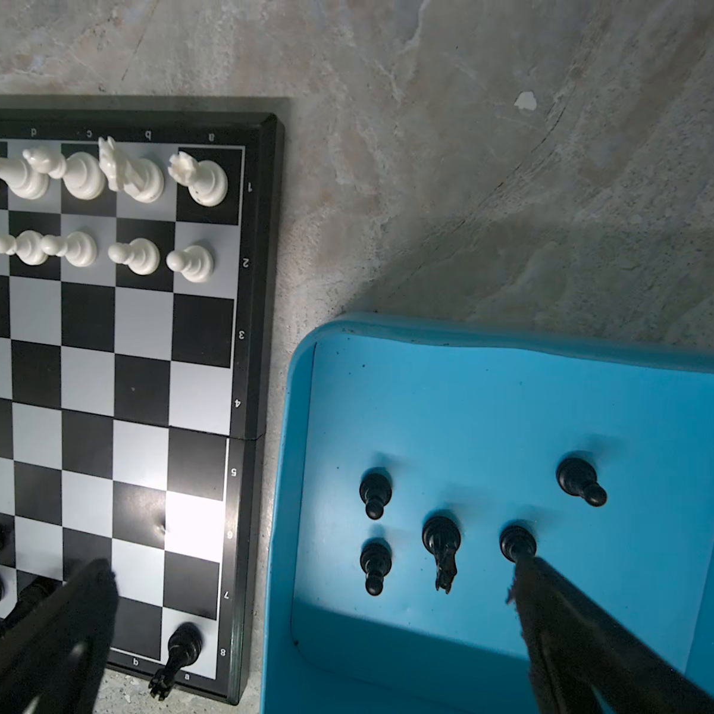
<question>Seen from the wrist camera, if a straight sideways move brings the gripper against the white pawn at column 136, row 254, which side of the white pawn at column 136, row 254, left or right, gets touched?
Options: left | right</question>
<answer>right</answer>
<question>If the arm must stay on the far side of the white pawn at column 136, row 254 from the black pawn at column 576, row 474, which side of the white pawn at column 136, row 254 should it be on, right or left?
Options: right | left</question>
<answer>left</answer>
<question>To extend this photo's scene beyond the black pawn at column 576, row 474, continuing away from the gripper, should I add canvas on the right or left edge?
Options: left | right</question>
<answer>right</answer>
